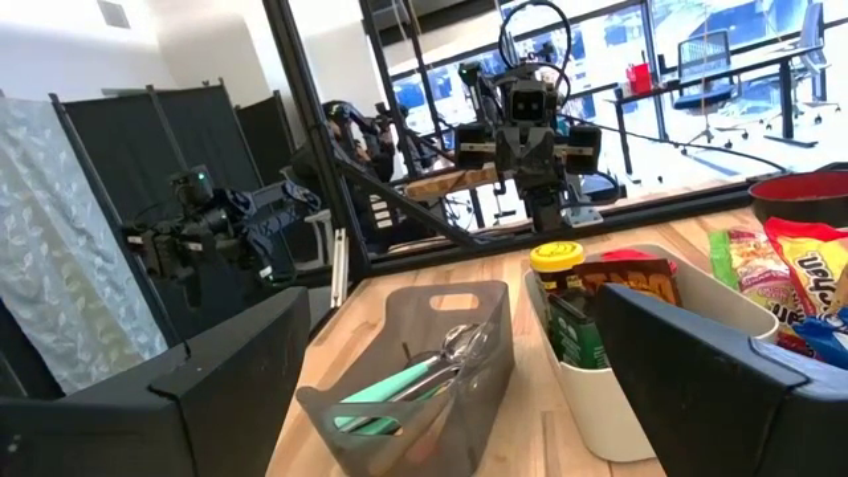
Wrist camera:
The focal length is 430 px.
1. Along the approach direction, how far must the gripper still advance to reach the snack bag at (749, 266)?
Something like 213 mm.
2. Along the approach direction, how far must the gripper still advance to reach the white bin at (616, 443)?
Something like 130 mm.
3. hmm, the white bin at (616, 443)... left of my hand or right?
Hmm, right.
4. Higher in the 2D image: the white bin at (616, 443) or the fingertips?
The fingertips are higher in the 2D image.
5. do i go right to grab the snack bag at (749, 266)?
Yes
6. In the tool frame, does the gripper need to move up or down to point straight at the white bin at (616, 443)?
Go down.
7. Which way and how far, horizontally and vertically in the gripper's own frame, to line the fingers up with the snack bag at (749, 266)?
It's 248 mm right and 86 mm down.
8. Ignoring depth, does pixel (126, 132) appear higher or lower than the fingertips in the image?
Pixel (126, 132) is higher in the image.
